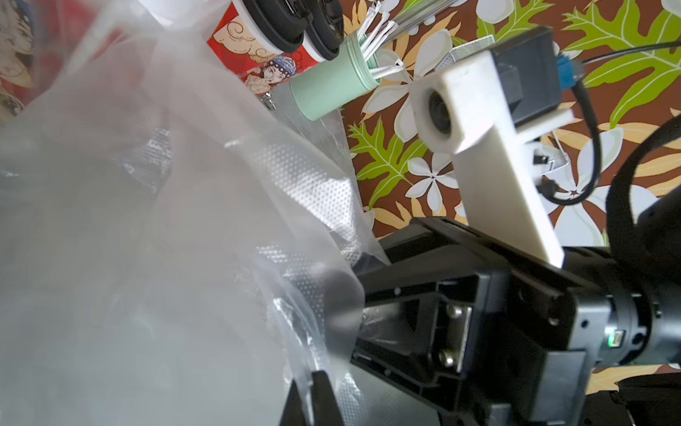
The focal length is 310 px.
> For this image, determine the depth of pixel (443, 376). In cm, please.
around 13.6 cm
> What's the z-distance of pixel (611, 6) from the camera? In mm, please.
around 648 mm
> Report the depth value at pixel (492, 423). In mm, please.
around 126 mm
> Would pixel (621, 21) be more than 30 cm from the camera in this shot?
yes
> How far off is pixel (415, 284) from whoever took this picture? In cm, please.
around 13.3 cm
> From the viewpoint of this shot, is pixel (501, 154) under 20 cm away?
yes
